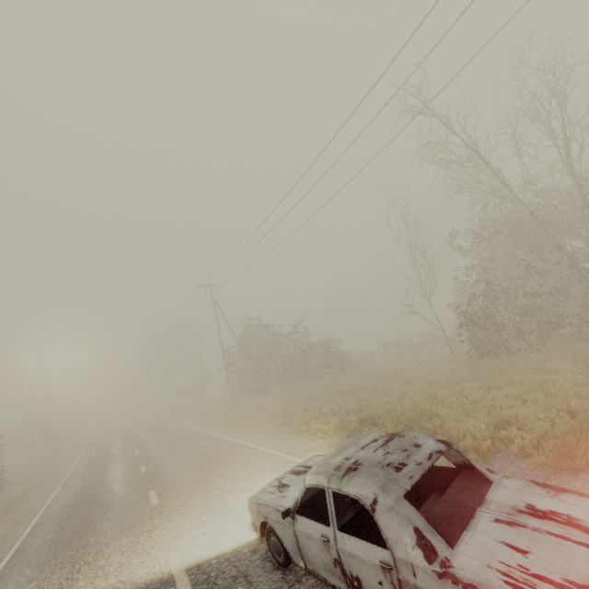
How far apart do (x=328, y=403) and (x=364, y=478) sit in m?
12.1

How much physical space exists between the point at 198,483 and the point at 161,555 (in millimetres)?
3405

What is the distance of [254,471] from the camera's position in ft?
28.0

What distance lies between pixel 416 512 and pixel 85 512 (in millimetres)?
11754

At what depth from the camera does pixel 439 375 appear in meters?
12.6

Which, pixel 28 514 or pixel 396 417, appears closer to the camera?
pixel 396 417

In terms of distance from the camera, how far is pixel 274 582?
404 centimetres

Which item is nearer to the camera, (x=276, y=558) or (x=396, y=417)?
(x=276, y=558)

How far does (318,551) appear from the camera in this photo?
3.46 m

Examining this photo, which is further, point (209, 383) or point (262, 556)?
point (209, 383)

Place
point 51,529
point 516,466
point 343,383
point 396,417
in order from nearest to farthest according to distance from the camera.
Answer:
1. point 516,466
2. point 396,417
3. point 51,529
4. point 343,383

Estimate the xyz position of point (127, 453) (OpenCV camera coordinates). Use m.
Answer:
(-10.32, 9.81, 18.20)

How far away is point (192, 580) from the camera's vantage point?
4.59 m

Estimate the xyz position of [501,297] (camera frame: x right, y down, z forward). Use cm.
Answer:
(884, 14, 1259)

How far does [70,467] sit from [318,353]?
20.3 metres

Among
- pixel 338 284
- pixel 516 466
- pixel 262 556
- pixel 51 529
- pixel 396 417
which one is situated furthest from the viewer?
pixel 338 284

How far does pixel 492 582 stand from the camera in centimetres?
215

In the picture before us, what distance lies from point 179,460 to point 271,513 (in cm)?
1008

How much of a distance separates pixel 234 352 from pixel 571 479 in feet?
87.6

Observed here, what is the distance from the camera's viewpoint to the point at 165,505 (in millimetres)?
7934

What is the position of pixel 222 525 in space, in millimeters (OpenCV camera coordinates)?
(-1472, 4697, 6000)

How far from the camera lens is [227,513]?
640 cm
